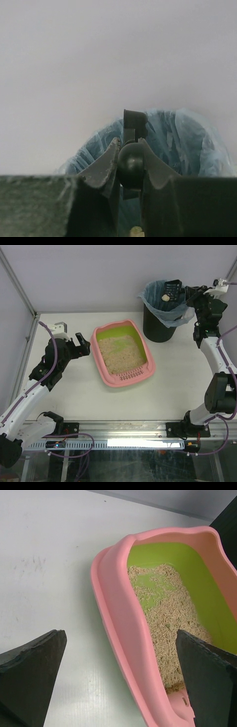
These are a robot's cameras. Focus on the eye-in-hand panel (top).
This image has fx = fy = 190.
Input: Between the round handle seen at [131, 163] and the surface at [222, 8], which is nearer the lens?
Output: The round handle seen at [131, 163]
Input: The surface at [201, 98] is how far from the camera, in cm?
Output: Approximately 38.6 centimetres
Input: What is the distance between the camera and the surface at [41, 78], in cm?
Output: Approximately 45.7 centimetres
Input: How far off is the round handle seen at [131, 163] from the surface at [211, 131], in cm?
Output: Approximately 19.5 centimetres
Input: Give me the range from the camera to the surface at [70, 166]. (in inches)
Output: Approximately 13.0 inches
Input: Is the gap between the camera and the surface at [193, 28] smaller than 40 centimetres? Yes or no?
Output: Yes
